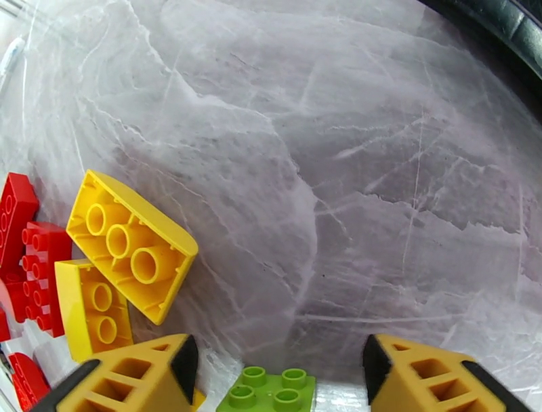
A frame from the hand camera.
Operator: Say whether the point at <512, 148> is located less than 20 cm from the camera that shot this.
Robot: Yes.
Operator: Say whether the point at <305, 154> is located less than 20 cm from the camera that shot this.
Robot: Yes.
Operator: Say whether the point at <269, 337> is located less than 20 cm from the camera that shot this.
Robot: Yes.
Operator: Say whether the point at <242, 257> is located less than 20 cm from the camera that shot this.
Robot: Yes.
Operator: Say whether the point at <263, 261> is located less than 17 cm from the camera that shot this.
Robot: Yes.
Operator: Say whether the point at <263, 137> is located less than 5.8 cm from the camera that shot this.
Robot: No.
